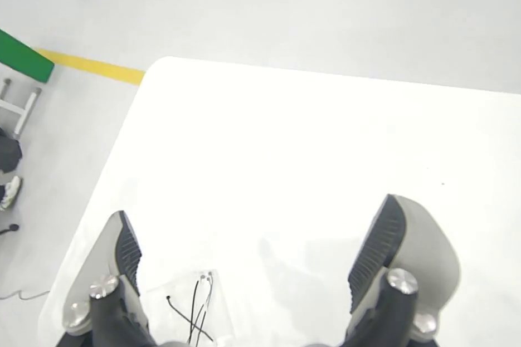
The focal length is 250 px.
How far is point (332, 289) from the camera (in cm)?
26.6
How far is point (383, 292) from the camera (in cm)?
7.1
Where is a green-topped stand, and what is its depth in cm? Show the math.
Position in the image: (9, 51)
Opposite edges: (3, 64), (15, 37)
Size in the image = √((15 − 3)² + (64 − 37)²) = 30 px
True size ≈ 21.3 cm
Distance from the camera = focal length × true size ÷ size in the image = 250 × 21.3 ÷ 30 = 177.5 cm
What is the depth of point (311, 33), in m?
1.126
